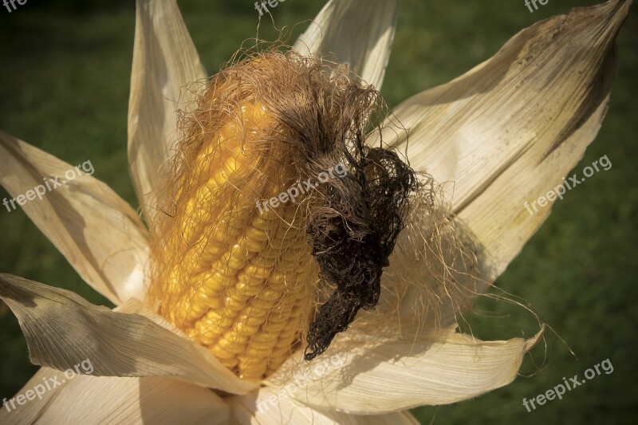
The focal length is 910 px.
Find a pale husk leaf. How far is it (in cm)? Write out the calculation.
Location: (403, 369)
Opposite edges: (267, 383), (537, 340)
Span in pixels = √((537 − 267)² + (383 − 340)²) = 273 px
True span ≈ 9.5 cm
Distance from the camera = focal length × true span / span in pixels = 910 × 9.5 / 273 = 31.7 cm
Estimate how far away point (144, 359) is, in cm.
28.4
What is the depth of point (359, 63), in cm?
36.2
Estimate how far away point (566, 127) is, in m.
0.343
